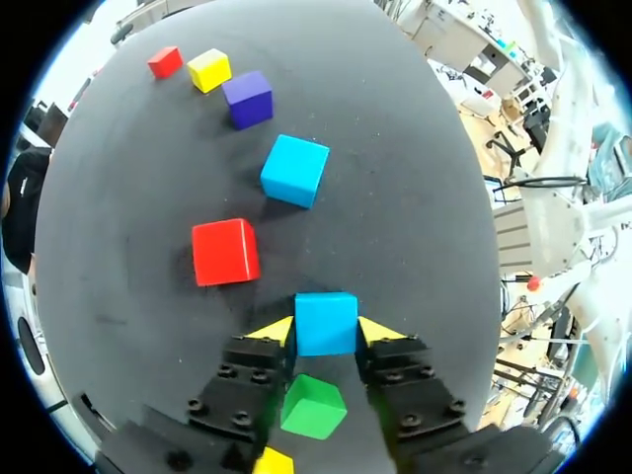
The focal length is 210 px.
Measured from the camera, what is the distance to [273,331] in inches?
3.32

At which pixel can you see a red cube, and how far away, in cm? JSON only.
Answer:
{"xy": [224, 253], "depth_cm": 9.2}

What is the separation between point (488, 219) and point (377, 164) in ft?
0.422

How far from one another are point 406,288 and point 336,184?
0.287 ft

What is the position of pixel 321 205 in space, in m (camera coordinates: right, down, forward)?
(-0.003, -0.023, 0.134)

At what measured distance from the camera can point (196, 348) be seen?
107 millimetres

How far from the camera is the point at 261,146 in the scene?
133mm

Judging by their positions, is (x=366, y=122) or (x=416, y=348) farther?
(x=366, y=122)

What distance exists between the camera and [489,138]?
1.272m

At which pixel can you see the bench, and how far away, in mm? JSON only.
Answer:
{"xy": [426, 197], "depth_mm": 148}

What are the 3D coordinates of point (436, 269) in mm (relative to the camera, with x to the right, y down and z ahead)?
(85, 21, 141)

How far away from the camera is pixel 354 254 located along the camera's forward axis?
0.133 metres

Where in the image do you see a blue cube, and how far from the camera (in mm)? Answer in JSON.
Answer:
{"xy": [326, 318], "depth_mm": 98}

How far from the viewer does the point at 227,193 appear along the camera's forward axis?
0.125m

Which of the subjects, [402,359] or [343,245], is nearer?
[402,359]

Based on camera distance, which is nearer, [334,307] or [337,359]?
[334,307]

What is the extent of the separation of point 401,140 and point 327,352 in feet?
0.543

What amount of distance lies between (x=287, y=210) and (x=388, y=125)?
11.4 centimetres

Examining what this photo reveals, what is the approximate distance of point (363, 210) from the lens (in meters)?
0.138

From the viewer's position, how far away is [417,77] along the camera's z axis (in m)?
0.176
